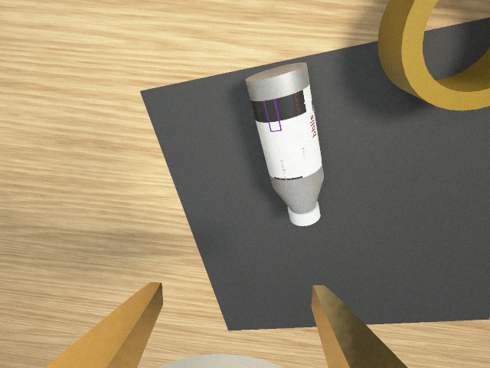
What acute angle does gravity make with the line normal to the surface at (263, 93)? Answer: 27°
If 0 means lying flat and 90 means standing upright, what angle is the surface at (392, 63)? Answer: 90°
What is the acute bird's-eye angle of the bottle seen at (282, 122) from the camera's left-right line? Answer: 75°
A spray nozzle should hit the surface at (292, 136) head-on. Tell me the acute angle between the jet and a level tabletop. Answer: 81°
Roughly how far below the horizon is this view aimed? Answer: 60°
